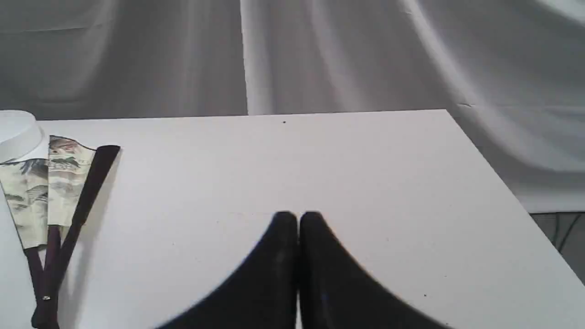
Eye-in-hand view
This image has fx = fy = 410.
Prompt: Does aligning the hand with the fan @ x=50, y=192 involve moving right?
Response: No

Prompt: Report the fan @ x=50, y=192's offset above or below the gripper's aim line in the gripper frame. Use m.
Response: down: 0.14

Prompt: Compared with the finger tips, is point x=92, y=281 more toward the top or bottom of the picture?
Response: Bottom

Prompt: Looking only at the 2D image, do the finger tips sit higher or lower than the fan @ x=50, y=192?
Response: Lower

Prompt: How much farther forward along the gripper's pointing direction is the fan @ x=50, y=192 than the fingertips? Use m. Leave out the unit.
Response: 0.31

